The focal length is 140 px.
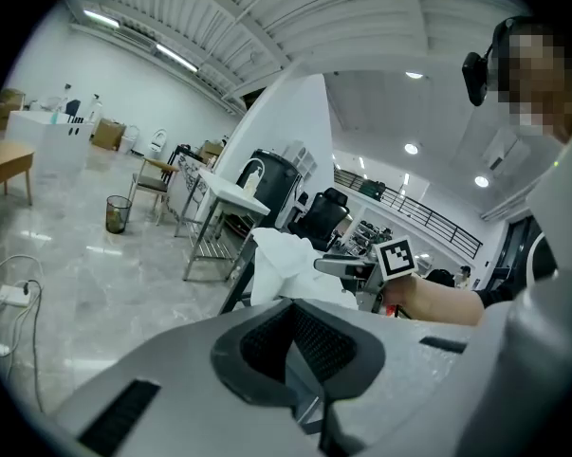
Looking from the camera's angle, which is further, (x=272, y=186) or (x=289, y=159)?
(x=289, y=159)

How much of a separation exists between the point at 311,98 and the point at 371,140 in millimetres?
4571

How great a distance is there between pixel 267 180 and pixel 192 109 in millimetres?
4297

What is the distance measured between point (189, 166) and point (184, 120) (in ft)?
11.915

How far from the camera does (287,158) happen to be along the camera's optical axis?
2.933 metres

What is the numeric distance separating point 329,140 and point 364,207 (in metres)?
3.506

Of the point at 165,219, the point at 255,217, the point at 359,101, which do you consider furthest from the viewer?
the point at 359,101

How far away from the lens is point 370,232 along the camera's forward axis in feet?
18.509

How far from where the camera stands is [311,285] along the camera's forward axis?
0.390 m

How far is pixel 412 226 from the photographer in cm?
467.6

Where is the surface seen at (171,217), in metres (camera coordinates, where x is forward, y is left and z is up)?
(1.545, 1.456, 0.137)

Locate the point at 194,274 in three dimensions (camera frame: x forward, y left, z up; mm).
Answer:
(1129, 813, -410)

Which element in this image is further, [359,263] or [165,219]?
[165,219]

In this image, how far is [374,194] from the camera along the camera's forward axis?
5822mm

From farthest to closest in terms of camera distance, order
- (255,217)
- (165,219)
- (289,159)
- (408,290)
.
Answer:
1. (289,159)
2. (165,219)
3. (255,217)
4. (408,290)

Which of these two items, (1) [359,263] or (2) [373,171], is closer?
(1) [359,263]

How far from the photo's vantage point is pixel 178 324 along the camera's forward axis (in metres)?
0.669

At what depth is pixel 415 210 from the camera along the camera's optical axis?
484.2 centimetres

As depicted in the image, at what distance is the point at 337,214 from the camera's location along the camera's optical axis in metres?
1.880

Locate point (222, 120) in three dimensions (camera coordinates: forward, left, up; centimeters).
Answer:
(386.5, 211.9, 355.6)

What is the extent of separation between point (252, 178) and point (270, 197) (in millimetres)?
369

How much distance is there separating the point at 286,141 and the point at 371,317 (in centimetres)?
332.8

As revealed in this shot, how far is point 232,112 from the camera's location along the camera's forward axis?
368.4cm
